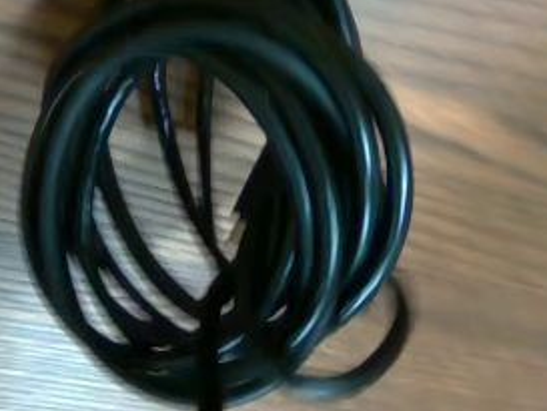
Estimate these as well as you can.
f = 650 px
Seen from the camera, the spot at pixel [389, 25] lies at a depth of 7.7 in.
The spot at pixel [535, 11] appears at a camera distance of 8.1 in.
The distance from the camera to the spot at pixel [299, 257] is 5.6 in.
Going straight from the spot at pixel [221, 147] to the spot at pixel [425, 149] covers 2.6 in.
